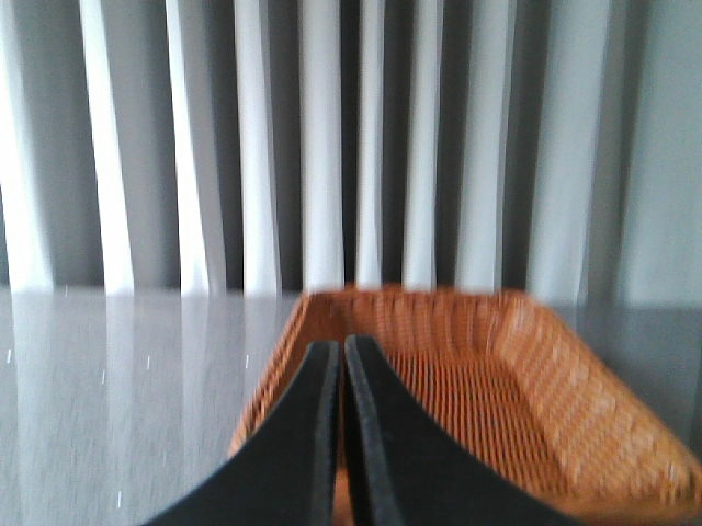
What's the camera's distance to the spot at pixel (194, 433)? No need to be exact.
about 42 cm
For this image, determine the depth of the spot at pixel (670, 156). No need to be exact.
about 75 cm
Please compute the straight-line distance between the spot at pixel (385, 489) and the spot at pixel (306, 229). No need to be exact.
about 74 cm
